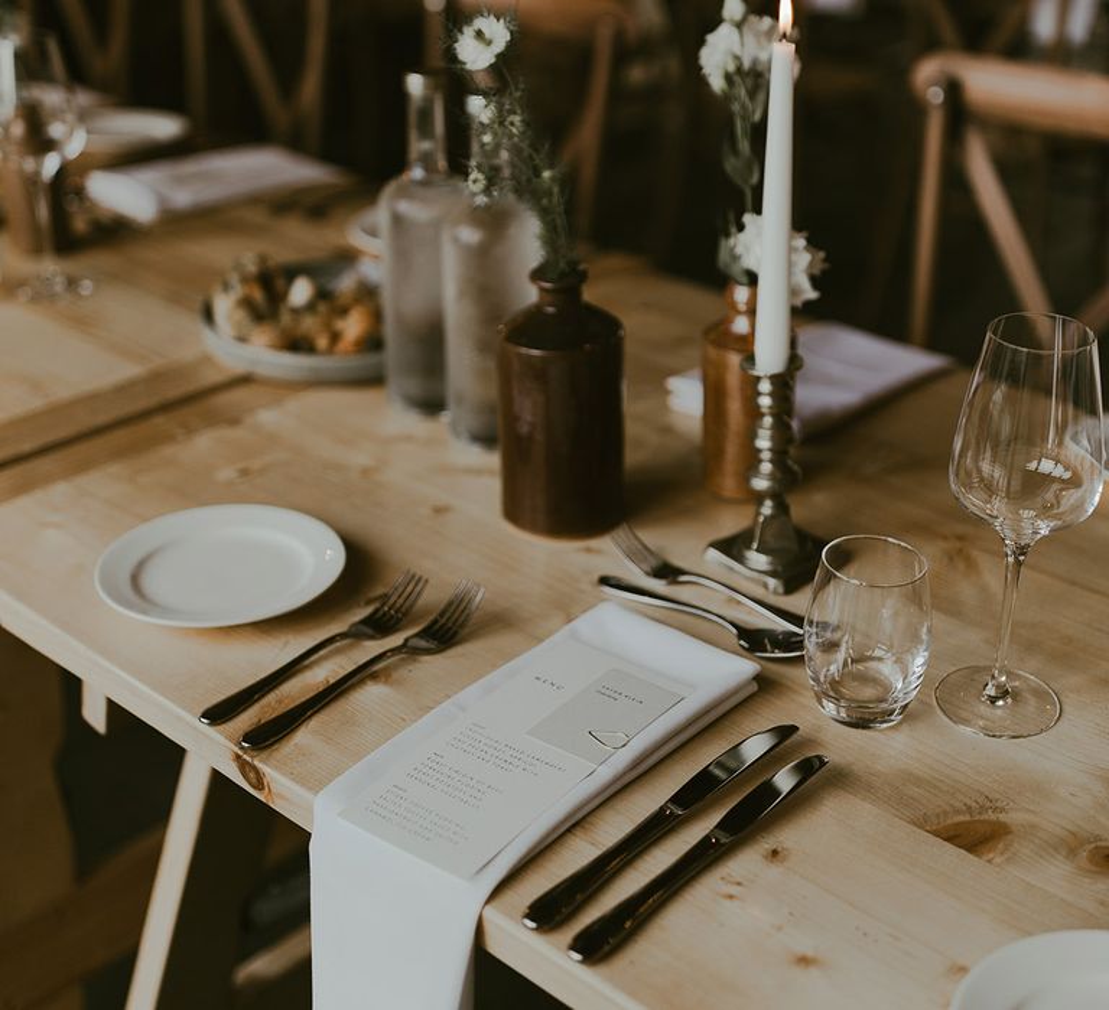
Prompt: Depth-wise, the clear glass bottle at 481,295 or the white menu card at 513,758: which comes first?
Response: the white menu card

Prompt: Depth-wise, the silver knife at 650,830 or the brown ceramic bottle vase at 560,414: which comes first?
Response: the silver knife

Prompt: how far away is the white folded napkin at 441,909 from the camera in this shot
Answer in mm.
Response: around 1097mm

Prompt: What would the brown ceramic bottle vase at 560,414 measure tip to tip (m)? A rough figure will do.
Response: around 0.16m

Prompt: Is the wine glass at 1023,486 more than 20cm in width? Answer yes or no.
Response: no

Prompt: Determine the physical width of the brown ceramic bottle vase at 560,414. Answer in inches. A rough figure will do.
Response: around 3in

